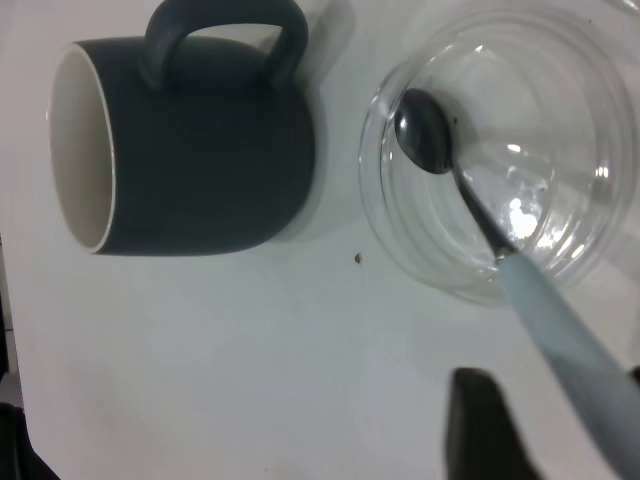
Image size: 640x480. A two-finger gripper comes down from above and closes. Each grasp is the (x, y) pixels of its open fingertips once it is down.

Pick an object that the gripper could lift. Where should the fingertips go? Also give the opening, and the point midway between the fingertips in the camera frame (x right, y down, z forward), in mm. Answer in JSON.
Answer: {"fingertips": [[399, 175], [469, 83]], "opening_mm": 41, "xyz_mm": [39, -38, 203]}

